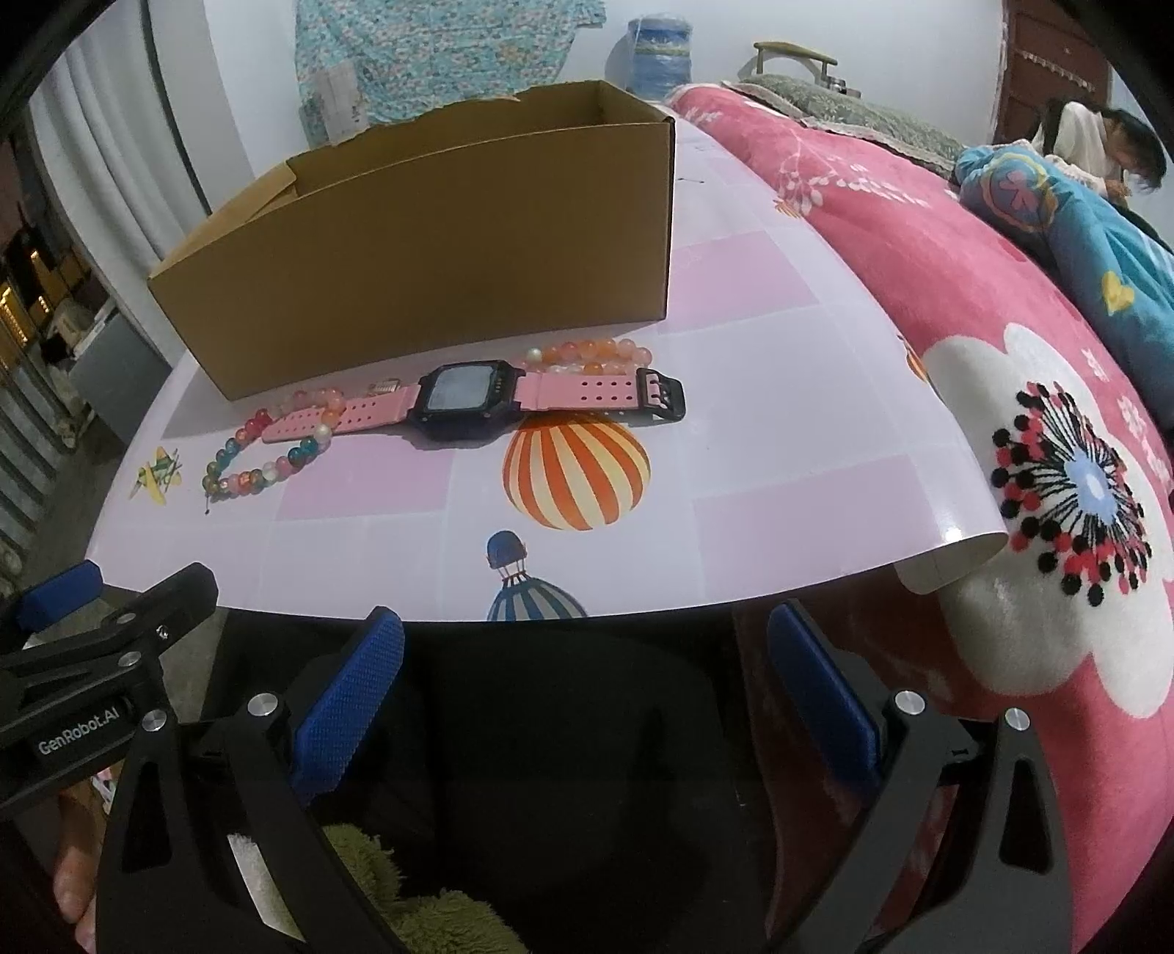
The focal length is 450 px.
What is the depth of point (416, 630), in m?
0.156
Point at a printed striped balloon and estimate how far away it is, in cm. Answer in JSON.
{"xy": [572, 472], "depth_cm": 18.5}
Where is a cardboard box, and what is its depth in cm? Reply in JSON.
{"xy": [478, 220], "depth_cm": 17.4}
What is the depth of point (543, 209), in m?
0.173
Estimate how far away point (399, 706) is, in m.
0.142
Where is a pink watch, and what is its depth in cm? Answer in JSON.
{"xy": [475, 398], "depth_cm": 19.3}
